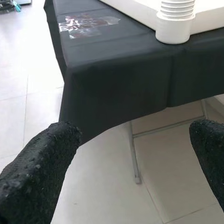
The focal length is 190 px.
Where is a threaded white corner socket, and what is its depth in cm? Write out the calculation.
Position in the image: (175, 21)
Edge pixels: (156, 22), (192, 22)
Span in the image = 192 − 156 = 36 px
Real span ≈ 5.1 cm
Distance = focal length × real span ÷ span in the image = 190 × 5.1 ÷ 36 = 26.9 cm
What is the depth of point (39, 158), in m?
0.065
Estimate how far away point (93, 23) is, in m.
0.383
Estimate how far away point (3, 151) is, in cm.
106.2
